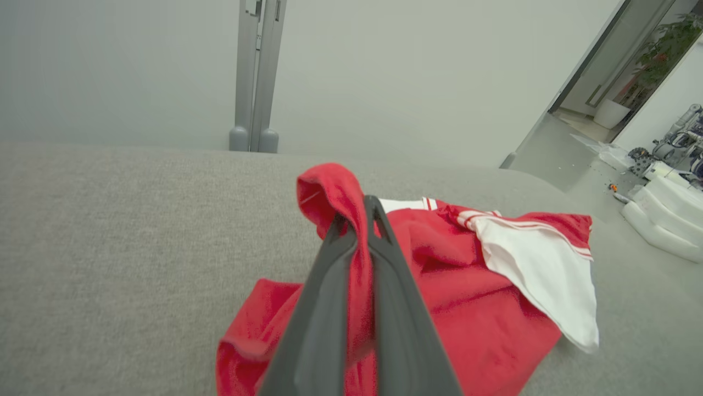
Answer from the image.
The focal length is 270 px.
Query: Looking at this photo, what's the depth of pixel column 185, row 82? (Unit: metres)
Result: 0.499m
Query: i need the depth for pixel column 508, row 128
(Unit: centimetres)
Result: 94.4cm
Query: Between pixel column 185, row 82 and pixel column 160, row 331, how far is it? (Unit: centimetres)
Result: 49.8cm
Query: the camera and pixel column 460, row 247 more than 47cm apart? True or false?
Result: False
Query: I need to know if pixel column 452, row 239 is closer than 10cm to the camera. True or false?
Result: False
